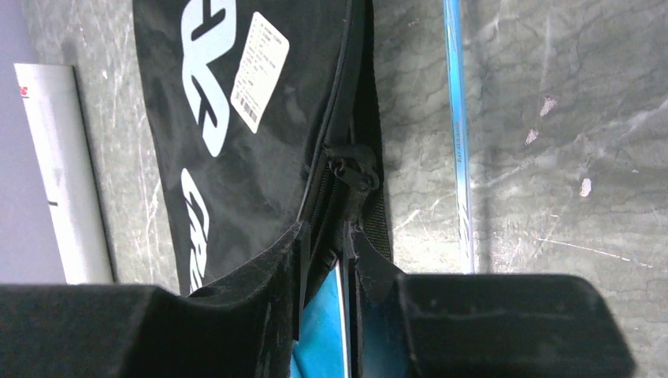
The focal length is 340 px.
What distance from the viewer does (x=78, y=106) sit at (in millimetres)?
525

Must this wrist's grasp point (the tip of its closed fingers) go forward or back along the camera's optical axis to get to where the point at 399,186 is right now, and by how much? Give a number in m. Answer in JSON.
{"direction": "forward", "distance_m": 0.058}

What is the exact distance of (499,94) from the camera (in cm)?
16.2

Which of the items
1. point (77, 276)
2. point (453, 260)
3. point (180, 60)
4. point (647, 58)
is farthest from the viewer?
point (77, 276)

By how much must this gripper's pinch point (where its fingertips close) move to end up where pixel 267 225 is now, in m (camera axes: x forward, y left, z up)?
(0.065, 0.040, -0.005)

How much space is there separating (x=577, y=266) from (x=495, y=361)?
162 millimetres

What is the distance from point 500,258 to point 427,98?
3.67 inches

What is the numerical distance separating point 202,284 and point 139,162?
0.761 feet

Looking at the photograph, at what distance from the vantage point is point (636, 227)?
141 millimetres

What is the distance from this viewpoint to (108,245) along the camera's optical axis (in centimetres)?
60.1

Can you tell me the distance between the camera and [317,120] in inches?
6.82

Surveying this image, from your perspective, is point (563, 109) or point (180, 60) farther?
point (180, 60)

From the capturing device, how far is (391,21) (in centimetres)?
18.8

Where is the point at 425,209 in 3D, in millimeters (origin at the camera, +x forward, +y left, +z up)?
(200, -50, -13)

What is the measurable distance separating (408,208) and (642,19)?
0.131 m

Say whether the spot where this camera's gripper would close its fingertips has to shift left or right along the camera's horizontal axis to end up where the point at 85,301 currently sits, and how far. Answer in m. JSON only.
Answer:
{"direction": "left", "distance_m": 0.019}

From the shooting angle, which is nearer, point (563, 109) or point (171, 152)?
point (563, 109)

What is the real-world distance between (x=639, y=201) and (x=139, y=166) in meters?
0.495

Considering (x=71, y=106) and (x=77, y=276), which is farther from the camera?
(x=77, y=276)

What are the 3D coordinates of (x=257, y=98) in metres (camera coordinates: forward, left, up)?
(0.200, 0.048, 0.052)

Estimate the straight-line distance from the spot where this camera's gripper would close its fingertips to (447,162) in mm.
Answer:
80

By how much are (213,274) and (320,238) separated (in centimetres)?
11.6

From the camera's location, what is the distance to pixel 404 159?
0.201 m

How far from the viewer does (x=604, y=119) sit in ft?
0.458

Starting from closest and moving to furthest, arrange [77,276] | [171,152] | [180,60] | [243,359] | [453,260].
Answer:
[243,359] < [453,260] < [180,60] < [171,152] < [77,276]

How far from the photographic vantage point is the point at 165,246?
0.448 meters

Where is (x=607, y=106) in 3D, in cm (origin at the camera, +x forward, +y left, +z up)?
(13.8, -11.0, 3.3)
